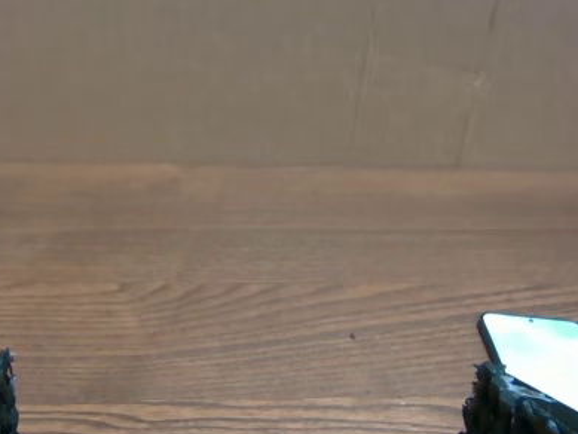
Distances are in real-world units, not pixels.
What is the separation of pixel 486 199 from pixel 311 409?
369mm

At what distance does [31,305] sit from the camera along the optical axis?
0.352 meters

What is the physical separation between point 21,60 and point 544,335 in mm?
567

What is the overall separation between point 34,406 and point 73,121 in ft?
1.220

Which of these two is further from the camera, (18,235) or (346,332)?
(18,235)

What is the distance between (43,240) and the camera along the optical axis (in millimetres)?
428

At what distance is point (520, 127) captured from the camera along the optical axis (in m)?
0.630

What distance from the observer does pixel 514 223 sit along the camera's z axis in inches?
20.49

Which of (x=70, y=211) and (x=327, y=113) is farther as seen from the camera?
(x=327, y=113)

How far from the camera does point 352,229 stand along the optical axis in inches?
19.07

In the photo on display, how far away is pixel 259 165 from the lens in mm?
605

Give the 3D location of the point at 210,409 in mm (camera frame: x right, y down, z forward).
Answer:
(-48, 116, 287)

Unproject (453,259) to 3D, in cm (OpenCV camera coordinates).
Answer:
(14.8, 3.9, 45.1)

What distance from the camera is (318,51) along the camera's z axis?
0.553 m

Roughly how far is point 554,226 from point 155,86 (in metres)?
0.457

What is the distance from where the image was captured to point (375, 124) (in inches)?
23.73

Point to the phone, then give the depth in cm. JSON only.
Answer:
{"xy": [559, 376], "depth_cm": 33.0}

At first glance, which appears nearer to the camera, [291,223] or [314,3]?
[291,223]

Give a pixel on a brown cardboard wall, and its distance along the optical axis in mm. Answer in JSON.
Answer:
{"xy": [248, 55], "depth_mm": 544}
